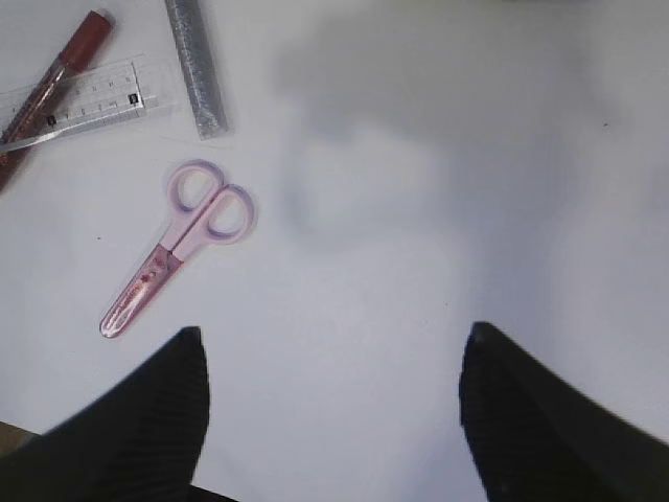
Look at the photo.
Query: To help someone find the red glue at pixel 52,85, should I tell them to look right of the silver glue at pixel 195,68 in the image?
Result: no
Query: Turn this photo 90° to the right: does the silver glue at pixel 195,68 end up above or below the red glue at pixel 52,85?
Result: below
